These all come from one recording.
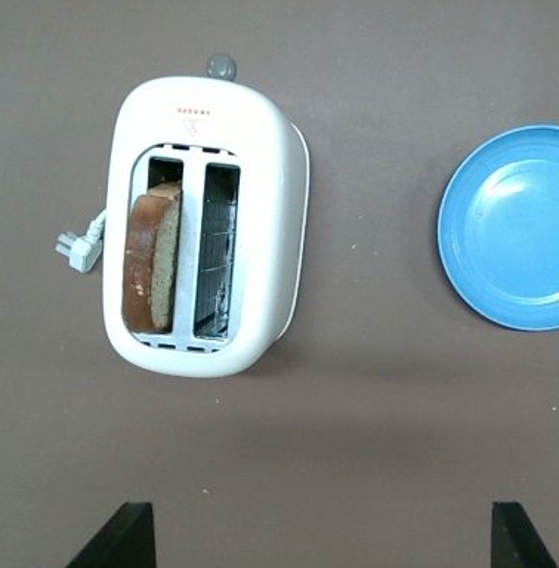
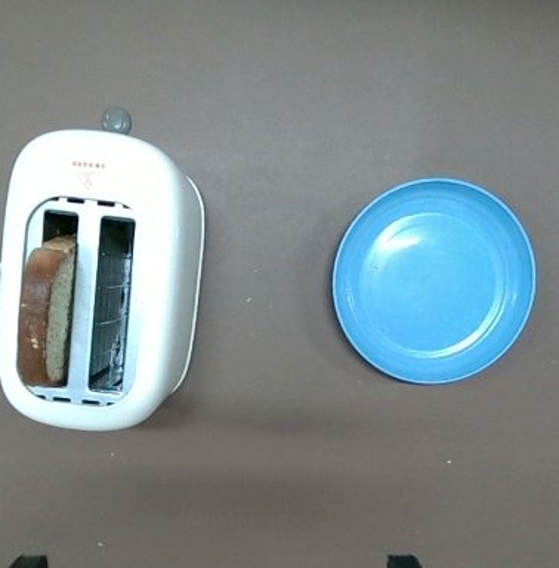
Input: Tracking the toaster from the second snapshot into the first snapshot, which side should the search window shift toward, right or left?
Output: Right.
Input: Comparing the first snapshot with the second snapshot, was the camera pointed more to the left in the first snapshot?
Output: Yes.
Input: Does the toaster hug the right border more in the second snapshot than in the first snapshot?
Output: No.
